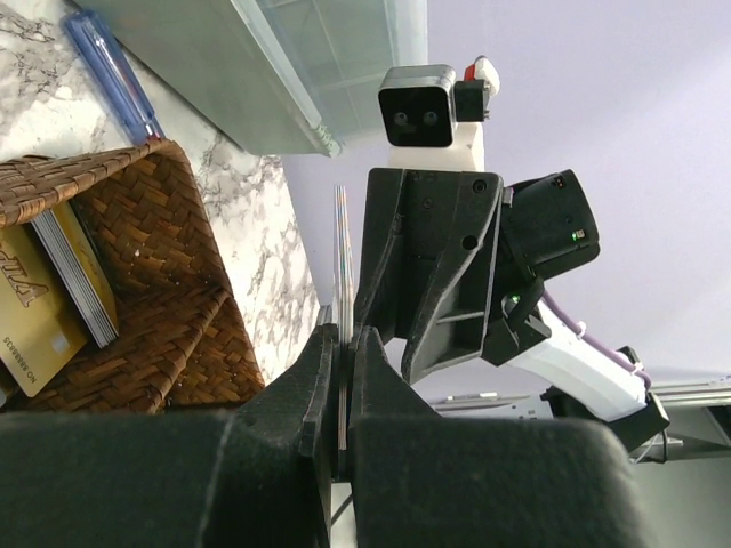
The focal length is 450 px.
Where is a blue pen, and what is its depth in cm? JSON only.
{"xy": [114, 74], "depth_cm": 28.2}
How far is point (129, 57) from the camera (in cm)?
32.3
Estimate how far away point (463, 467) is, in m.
0.031
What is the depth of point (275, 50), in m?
0.297
